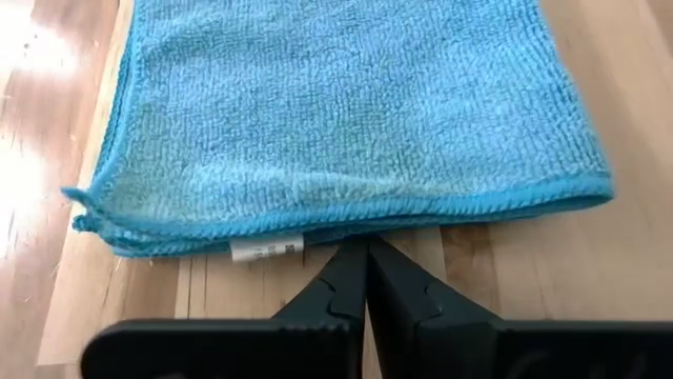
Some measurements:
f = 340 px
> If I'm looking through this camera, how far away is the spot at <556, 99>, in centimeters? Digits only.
10.5
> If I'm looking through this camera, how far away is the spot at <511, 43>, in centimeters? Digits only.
11.7
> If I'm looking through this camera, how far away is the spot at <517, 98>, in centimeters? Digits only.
10.9
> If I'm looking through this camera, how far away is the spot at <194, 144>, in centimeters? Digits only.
11.9
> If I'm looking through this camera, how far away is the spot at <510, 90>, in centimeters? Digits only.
11.1
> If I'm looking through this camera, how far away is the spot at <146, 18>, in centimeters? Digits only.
13.9
